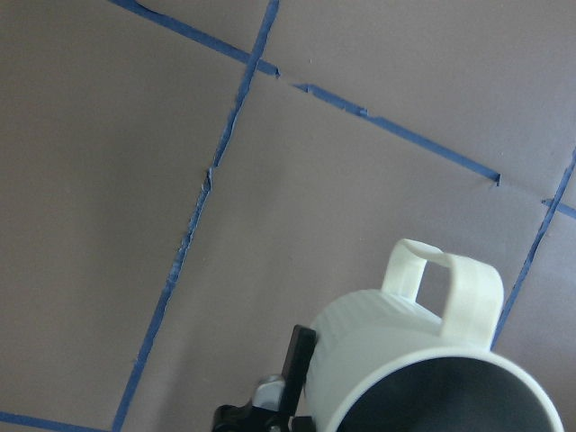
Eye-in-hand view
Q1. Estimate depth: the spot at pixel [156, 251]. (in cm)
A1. Looks like 39.8 centimetres.

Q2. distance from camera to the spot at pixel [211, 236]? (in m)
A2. About 0.409 metres from the camera.

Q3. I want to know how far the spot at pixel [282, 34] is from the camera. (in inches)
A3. It's roughly 15.4 inches from the lens.

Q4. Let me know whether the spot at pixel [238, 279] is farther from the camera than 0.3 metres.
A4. Yes

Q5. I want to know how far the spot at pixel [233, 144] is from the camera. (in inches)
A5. About 15.7 inches.

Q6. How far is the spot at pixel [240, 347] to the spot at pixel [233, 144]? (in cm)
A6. Looks like 20.9 centimetres.

